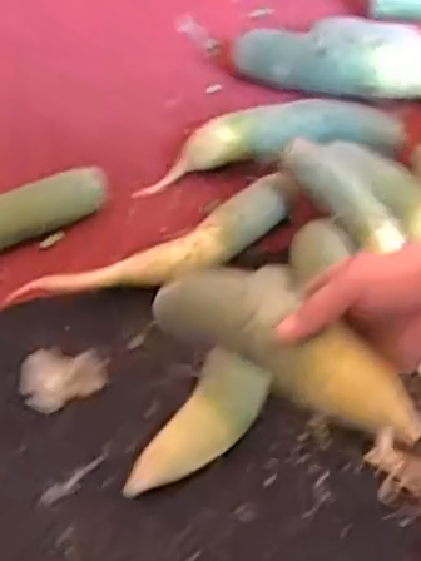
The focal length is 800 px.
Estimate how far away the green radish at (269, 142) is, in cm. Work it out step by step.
Endpoints: (134, 192), (402, 148)
Actual size ≈ 28.1 cm
Apparent size = √((402 - 134)² + (192 - 148)²) = 272 px
Distance from the camera = focal length · actual size / apparent size = 800 · 28.1 / 272 = 82.6 cm
